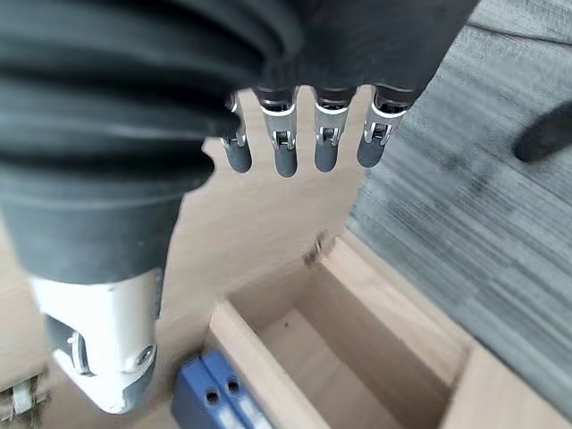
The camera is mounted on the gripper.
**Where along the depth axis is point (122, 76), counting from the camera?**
I'd estimate 4.2cm.

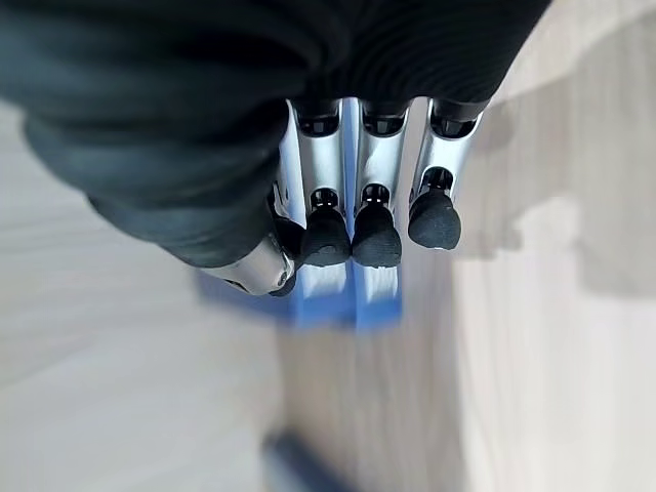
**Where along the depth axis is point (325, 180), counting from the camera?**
I'd estimate 12.2cm.

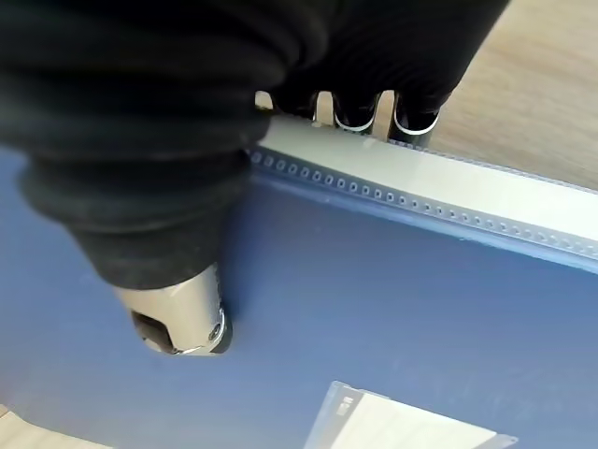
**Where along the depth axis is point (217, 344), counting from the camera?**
I'd estimate 10.8cm.

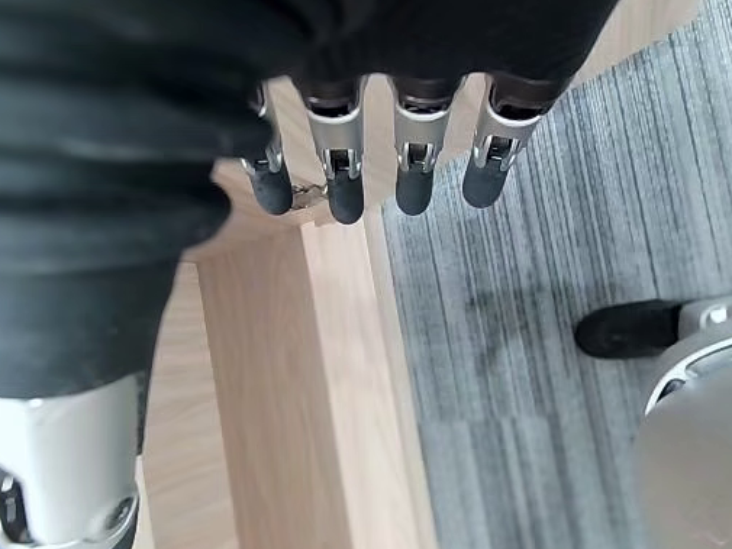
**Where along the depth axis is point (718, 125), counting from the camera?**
I'd estimate 54.4cm.

